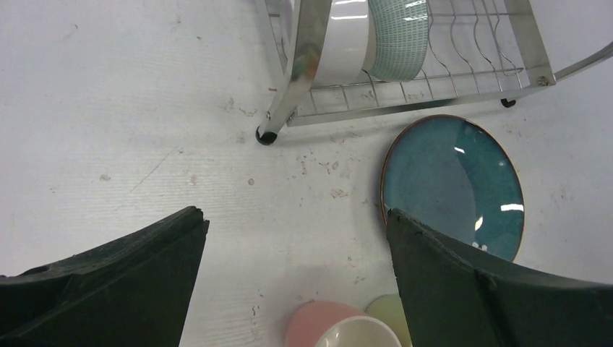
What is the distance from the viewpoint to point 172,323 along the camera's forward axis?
0.112 meters

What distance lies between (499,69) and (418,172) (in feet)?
0.787

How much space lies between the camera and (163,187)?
305 millimetres

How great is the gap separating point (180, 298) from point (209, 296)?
19.9 cm

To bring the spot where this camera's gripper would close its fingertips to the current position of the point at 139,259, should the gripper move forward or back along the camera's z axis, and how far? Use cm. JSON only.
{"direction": "back", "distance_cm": 5.9}

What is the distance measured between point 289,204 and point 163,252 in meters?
0.237

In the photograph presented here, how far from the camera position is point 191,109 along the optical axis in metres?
0.325

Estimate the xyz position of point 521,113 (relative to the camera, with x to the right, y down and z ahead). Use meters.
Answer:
(0.336, -0.099, 0.479)

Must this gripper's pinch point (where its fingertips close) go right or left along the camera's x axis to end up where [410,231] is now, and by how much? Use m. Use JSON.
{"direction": "right", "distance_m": 0.044}

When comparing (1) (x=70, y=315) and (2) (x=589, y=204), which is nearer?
(1) (x=70, y=315)

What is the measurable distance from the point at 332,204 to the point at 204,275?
0.501 feet

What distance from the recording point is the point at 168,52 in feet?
1.075

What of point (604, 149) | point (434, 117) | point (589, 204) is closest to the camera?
point (434, 117)

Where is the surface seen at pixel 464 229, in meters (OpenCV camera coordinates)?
(0.205, 0.067, 0.398)

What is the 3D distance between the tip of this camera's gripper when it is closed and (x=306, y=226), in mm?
197

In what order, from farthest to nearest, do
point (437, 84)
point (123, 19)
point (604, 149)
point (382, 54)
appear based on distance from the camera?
1. point (604, 149)
2. point (437, 84)
3. point (123, 19)
4. point (382, 54)

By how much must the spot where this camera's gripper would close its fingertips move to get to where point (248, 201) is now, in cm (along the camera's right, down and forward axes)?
(-5.4, 0.8, 17.8)

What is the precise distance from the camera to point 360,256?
356 mm

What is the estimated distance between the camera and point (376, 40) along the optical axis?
290 mm

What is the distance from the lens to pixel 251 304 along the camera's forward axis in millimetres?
311

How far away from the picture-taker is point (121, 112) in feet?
0.997

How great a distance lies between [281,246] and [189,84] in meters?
0.197

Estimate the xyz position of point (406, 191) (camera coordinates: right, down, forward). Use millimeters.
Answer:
(123, 18, 377)

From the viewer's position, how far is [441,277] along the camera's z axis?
0.087 metres

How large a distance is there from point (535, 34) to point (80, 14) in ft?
1.764

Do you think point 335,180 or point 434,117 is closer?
point 335,180
